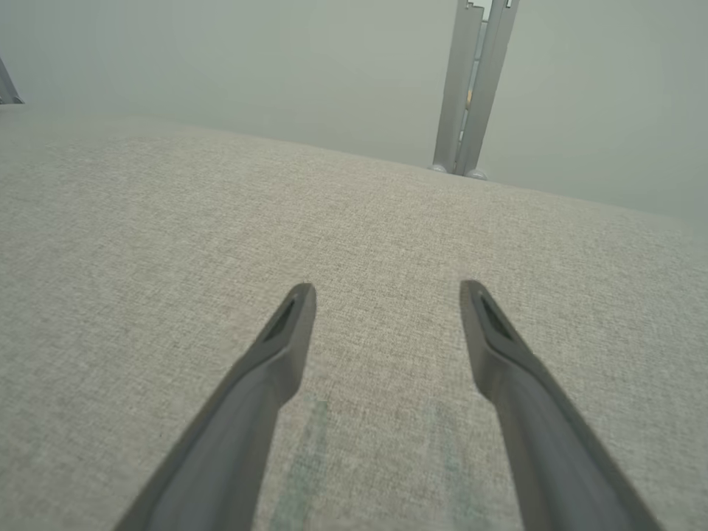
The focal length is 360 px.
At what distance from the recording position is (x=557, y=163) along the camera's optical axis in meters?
0.544

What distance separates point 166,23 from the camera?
618mm

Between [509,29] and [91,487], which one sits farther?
[509,29]

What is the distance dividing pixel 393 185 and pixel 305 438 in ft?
0.681

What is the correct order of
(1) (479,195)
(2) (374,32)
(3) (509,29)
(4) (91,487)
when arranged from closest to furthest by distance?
(4) (91,487), (1) (479,195), (3) (509,29), (2) (374,32)

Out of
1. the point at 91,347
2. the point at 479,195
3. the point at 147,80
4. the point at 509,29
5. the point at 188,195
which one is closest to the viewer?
the point at 91,347

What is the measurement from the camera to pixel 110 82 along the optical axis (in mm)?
730

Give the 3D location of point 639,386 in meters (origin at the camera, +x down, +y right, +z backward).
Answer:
(0.053, 0.125, -0.151)

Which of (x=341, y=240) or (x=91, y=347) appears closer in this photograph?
(x=91, y=347)

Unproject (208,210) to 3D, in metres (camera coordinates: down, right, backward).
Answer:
(-0.036, -0.095, -0.240)

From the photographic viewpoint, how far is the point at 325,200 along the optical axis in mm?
258

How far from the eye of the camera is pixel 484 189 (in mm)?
304

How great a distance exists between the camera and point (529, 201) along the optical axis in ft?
0.943

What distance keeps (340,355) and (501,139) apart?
51.8 cm

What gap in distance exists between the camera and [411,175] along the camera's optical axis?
31.8cm

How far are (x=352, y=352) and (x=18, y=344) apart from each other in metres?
0.145

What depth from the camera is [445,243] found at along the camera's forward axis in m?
0.224

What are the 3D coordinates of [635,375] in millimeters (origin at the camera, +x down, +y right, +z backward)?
(50, 126, -155)

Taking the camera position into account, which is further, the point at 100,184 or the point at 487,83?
the point at 487,83

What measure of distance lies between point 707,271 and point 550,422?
9.81 inches

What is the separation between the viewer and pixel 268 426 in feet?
0.242

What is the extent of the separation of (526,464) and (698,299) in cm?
21.5
